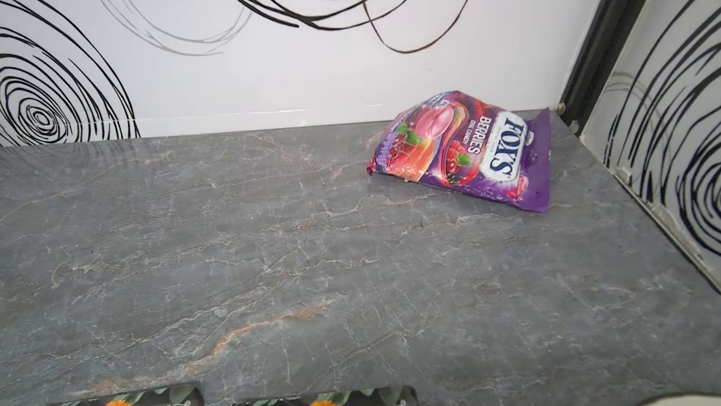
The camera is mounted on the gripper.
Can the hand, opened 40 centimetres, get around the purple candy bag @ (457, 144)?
Yes.

